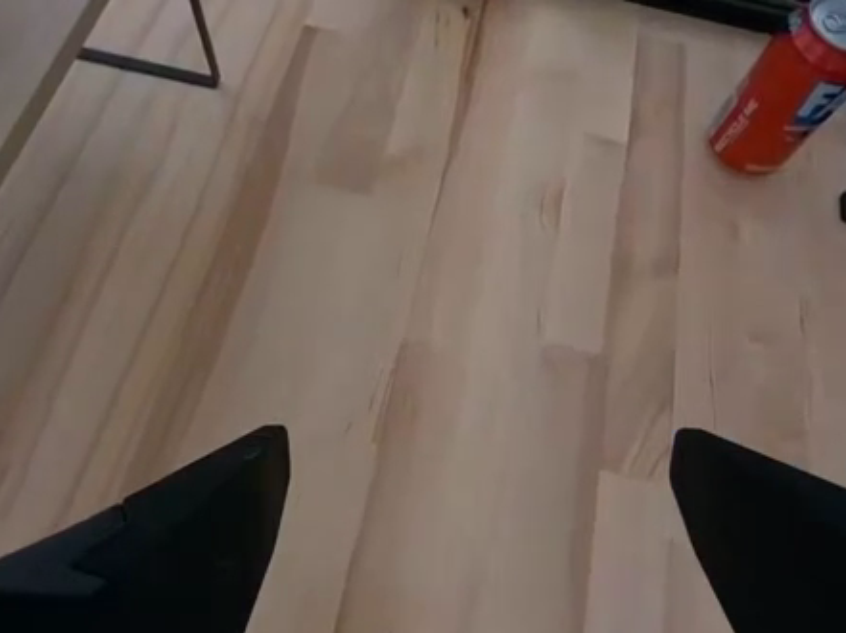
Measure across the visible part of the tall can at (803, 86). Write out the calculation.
Physical size ≈ 6.3 cm
Edge pixels: (763, 52), (833, 112)
Size in pixels = √((833 - 763)² + (112 - 52)²) = 92 px
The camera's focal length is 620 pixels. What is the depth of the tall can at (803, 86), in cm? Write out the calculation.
Distance from the camera = focal length × physical size / size in pixels = 620 × 6.3 / 92 = 42.5 cm
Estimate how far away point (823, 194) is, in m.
0.500
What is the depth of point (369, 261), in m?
0.433
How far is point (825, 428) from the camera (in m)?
0.421
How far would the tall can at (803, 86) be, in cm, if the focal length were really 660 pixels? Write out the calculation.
Distance from the camera = focal length × physical size / size in pixels = 660 × 6.3 / 92 = 45.2 cm
